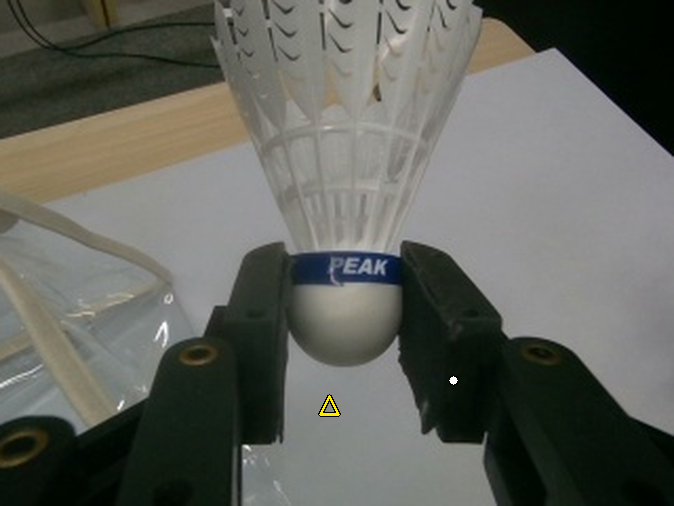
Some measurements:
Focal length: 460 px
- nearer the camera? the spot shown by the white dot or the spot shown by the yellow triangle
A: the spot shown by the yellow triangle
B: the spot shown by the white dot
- B
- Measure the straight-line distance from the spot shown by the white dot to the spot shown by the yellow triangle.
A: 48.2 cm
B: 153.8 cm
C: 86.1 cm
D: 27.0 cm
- D
